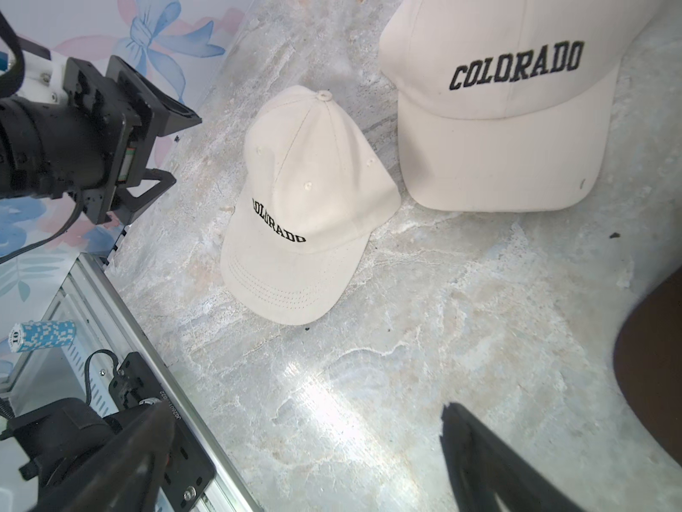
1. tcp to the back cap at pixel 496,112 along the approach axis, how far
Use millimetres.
207
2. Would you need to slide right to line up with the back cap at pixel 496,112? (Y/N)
Y
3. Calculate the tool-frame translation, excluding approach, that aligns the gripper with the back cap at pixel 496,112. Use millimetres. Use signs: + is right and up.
[156, 81]
